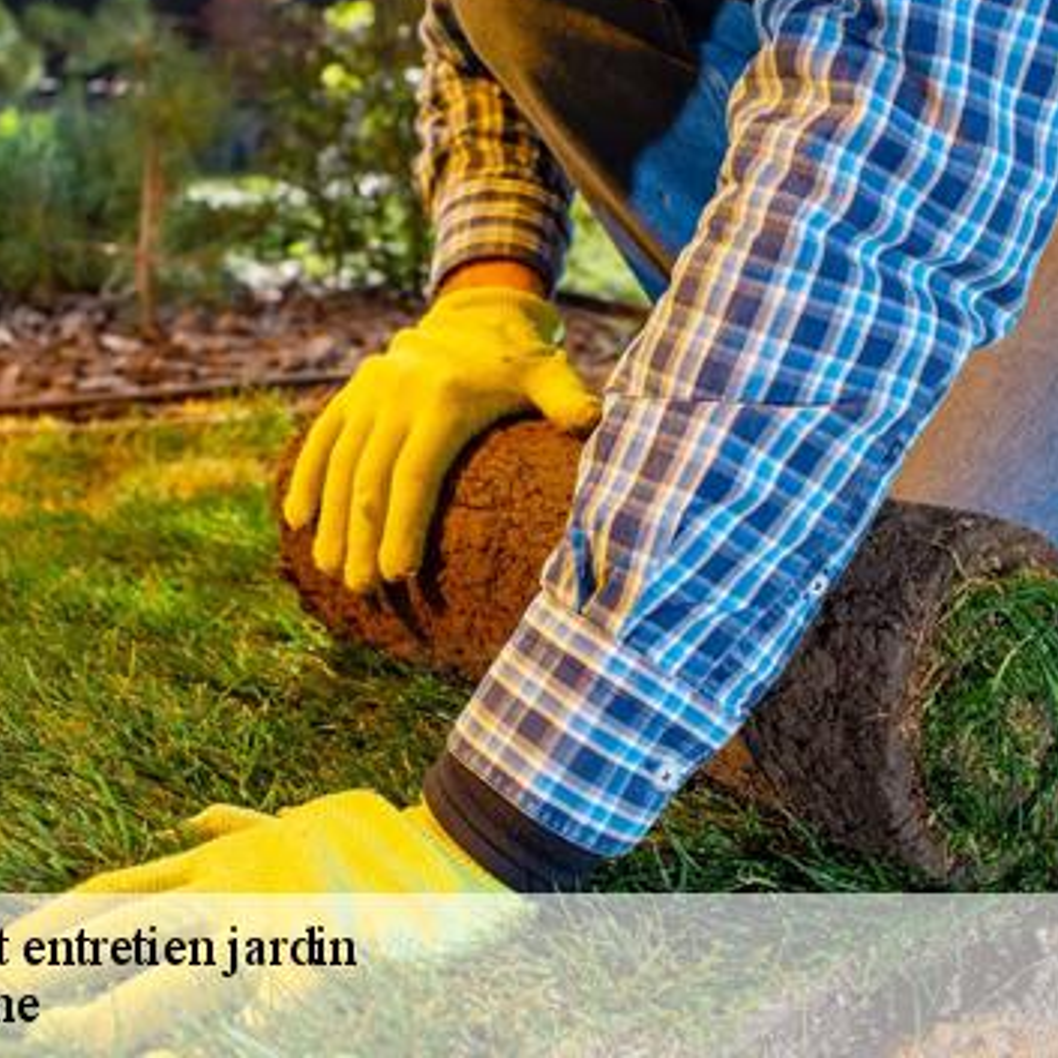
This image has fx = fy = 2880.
* **depth at the shirt cuff at (585, 732):** 131 centimeters
* **lens-to-turf roll distance:** 144 centimeters
* **camera range to pixel (514, 166):** 186 centimeters
* **distance camera to the yellow work glove at (259, 906):** 133 centimeters
* **viewer distance to pixel (478, 588):** 164 centimeters
* **pixel (684, 651) vs pixel (406, 657) nearer:** Pixel (684, 651)
* **estimated 3D distance, the shirt cuff at (585, 732) to the yellow work glove at (259, 906):** 17 centimeters
